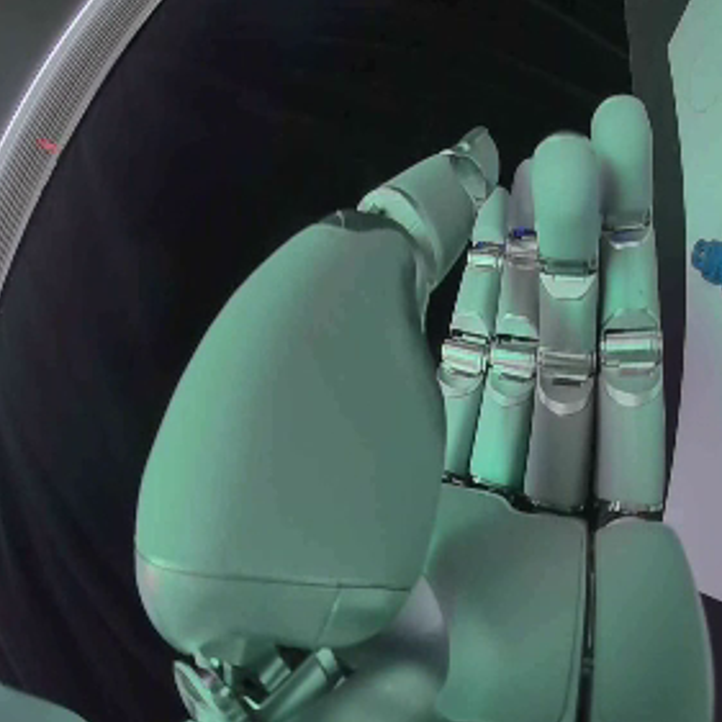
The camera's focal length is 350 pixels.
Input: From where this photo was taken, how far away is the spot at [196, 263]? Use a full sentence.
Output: The spot at [196, 263] lies at roughly 68.3 centimetres from the camera.
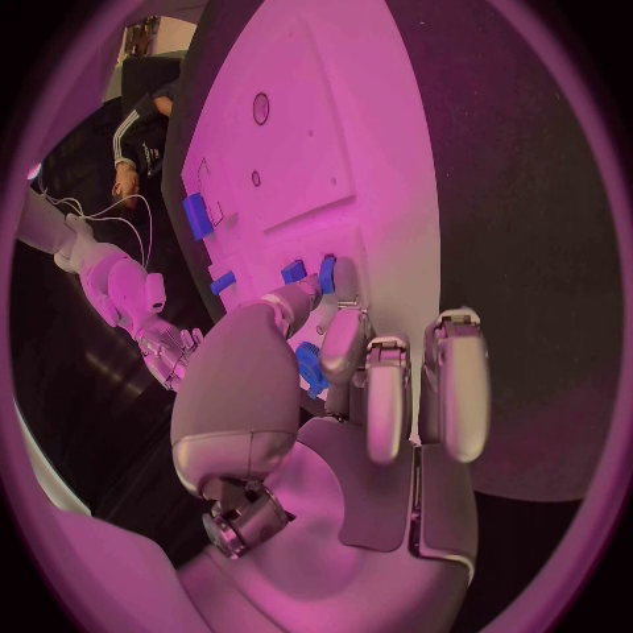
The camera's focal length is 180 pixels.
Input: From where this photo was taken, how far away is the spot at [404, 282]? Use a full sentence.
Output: The spot at [404, 282] lies at roughly 10.9 centimetres from the camera.
